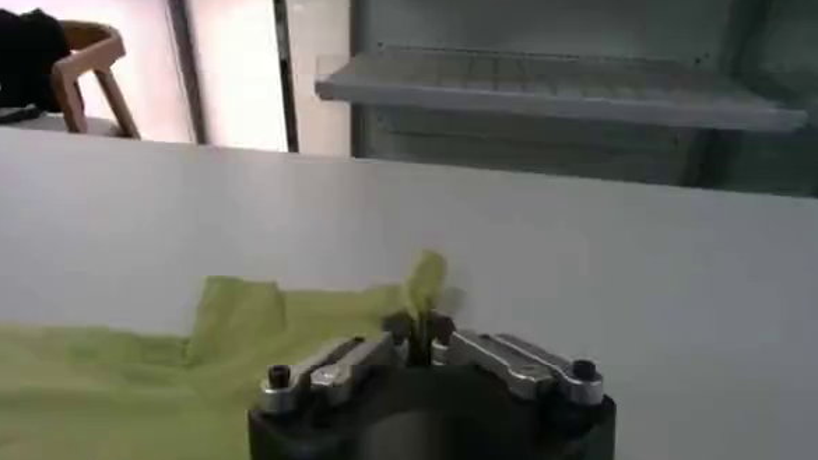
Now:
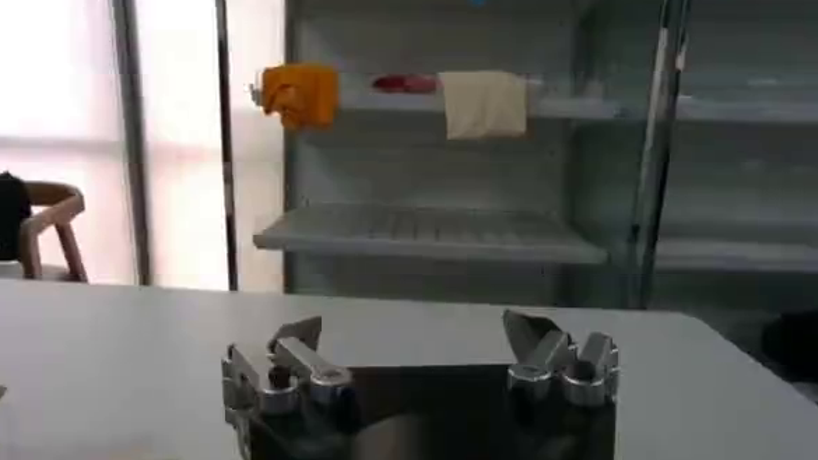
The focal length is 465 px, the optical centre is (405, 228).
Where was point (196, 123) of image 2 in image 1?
out of view
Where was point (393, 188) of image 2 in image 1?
[490, 23]
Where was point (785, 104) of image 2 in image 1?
out of view
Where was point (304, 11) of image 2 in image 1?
out of view
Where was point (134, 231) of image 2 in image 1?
[183, 80]
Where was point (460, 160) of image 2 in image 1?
out of view
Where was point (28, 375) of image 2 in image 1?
out of view
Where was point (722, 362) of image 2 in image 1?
out of view
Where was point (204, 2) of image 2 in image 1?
out of view
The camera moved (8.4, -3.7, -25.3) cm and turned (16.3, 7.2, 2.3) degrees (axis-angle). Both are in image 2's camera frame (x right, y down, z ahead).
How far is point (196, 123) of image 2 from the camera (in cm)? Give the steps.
Match in image 1: out of view, so can't triangulate
Depth ~ 176.0 cm
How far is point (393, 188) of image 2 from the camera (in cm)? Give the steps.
Match in image 1: (490, 23)
Lens distortion: small
Without the rotation = (490, 23) rotated by (-16.3, -7.2, -2.3) degrees = (421, 167)
Parallax in x = 421 - 393 = 28 px
Pixels from centre = 421 - 405 = 16 px
Depth = (focal length * move right - pixels from centre * move ahead) / parallax = (465 * 8.4 - 16 * (-25.3)) / 28 = (3906 - (-404.8)) / 28 = 4310.8 / 28 = 154.0 cm
